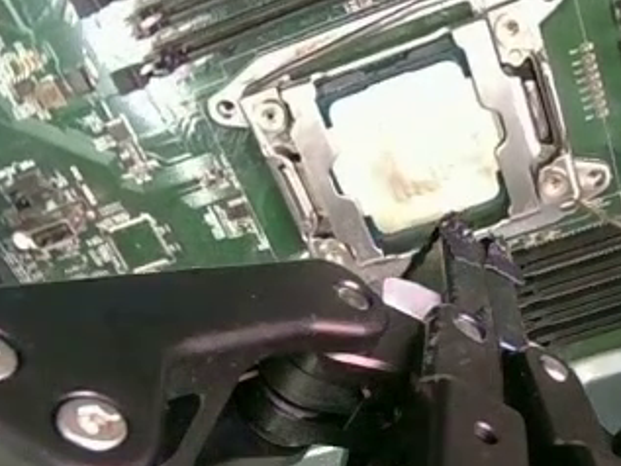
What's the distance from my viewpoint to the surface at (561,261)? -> 0.237 metres.
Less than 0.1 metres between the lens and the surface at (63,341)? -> Yes.
